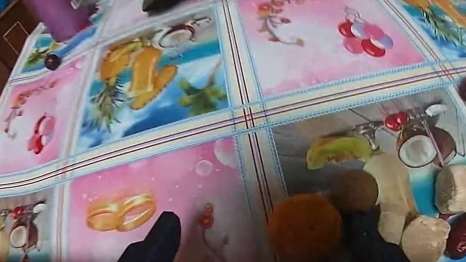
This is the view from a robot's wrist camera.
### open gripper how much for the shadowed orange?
0.031m

